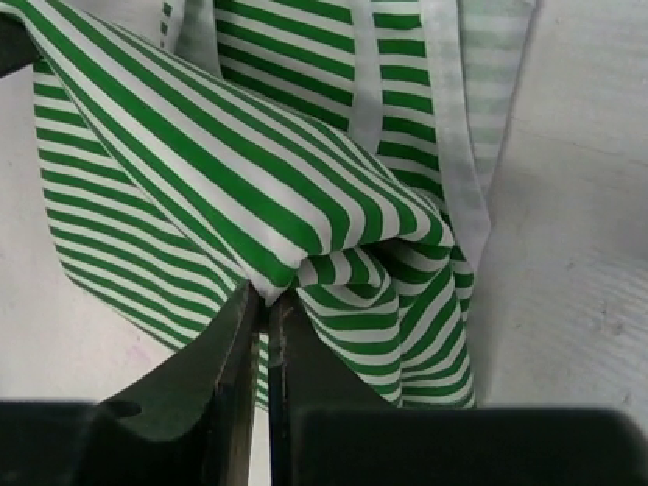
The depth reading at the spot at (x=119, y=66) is 184 mm.
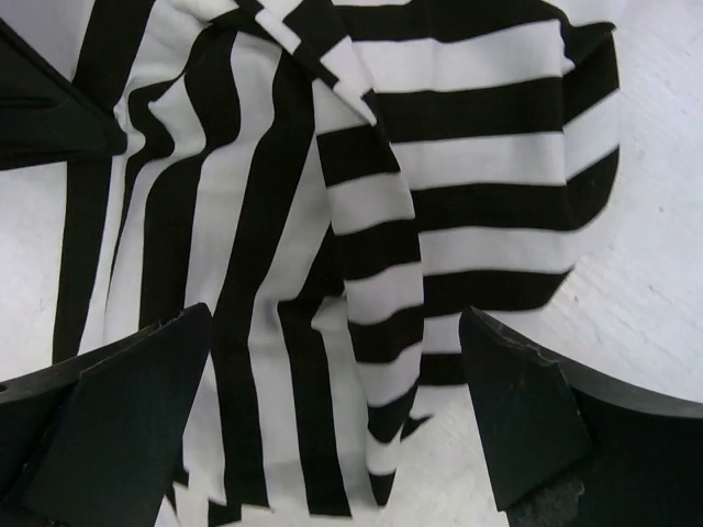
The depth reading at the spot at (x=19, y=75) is 157 mm.
